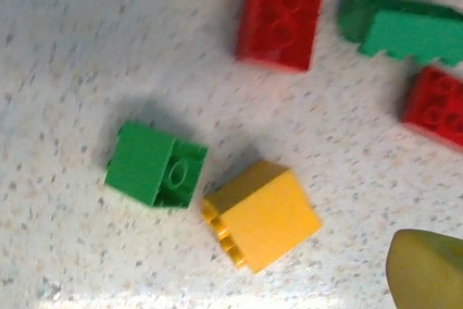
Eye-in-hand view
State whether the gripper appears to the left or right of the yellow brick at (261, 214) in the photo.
left
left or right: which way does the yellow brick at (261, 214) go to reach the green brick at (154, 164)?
left
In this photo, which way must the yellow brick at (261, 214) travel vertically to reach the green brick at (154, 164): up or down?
up
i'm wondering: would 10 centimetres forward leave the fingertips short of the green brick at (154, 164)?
no
